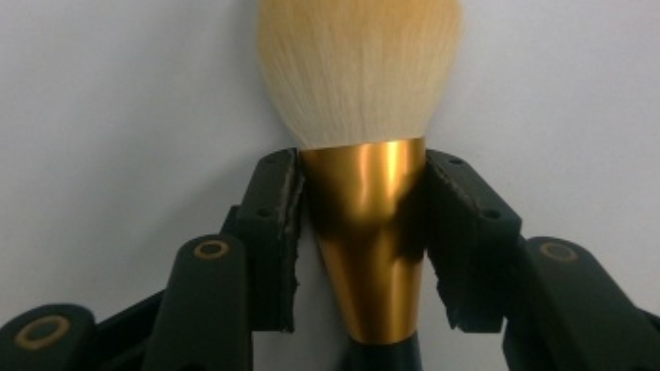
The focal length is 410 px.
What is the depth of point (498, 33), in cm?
11.4
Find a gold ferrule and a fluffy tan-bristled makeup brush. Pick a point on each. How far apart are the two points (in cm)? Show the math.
Gold ferrule: pixel (364, 176), depth ≈ 7.7 cm
Fluffy tan-bristled makeup brush: pixel (358, 29), depth ≈ 6.9 cm
Gap in the image plane ≈ 2.5 cm
Depth gap = 7.7 − 6.9 = 0.8 cm
Straight-line distance = √(gap in the image plane² + depth gap²) = √(2.5² + 0.8²) = 2.6 cm
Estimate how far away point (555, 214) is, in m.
0.115
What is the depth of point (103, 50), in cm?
11.0
